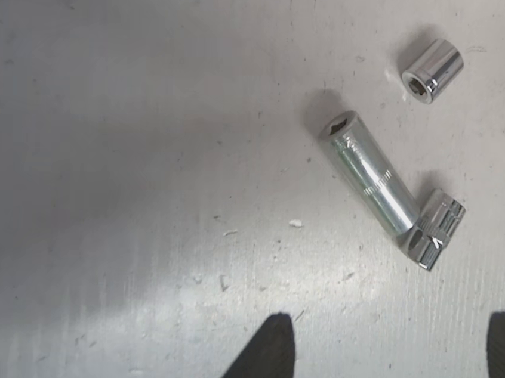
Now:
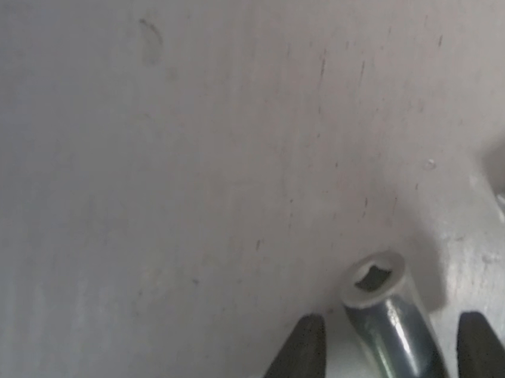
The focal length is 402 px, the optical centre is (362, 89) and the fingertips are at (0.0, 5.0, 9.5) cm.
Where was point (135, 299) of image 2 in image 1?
[179, 157]
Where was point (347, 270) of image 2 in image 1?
[318, 132]
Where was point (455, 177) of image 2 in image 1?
[376, 67]
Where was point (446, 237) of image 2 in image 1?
[374, 106]
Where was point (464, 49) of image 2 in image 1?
out of view
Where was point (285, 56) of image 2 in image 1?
out of view
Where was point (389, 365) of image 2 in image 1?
[361, 175]
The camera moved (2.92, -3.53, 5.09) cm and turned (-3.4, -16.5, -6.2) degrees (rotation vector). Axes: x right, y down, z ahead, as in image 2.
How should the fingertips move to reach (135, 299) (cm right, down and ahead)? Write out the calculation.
In image 1: (179, 157)
Lens distortion: small
Corrected for the turn = (179, 157) rotated by (3.4, 16.5, 6.2) degrees = (302, 116)
Parallax in y = 116 - 299 = -183 px
Pixels from centre = 116 - 89 = 27 px
Depth = (focal length · move down - pixels from centre · move ahead) / parallax = (402 · (-3.53) - 27 · 5.09) / (-183) = (-1419.06 - 137.43) / (-183) = -1556.49 / (-183) = 8.5 cm
Right of the camera ≈ -4.9 cm
Down from the camera ≈ 4.2 cm
Offset = (right, down, depth) - fingertips = (-4.9, 4.2, 8.5) - (0.0, 5.0, 9.5) = (-4.9, -0.8, -1.0) cm
Between the fingers? maybe
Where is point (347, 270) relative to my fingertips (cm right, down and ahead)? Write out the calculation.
In image 1: (318, 132)
Lens distortion: small
Corrected for the turn = (318, 132) rotated by (3.4, 16.5, 6.2) degrees = (431, 109)
Parallax in y = 109 - 270 = -161 px
Pixels from centre = 109 - 89 = 20 px
Depth = (focal length · move down - pixels from centre · move ahead) / parallax = (402 · (-3.53) - 20 · 5.09) / (-161) = (-1419.06 - 101.8) / (-161) = -1520.86 / (-161) = 9.4 cm
Right of the camera ≈ -0.4 cm
Down from the camera ≈ 4.0 cm
Offset = (right, down, depth) - fingertips = (-0.4, 4.0, 9.4) - (0.0, 5.0, 9.5) = (-0.4, -1.0, -0.1) cm
Between the fingers? yes
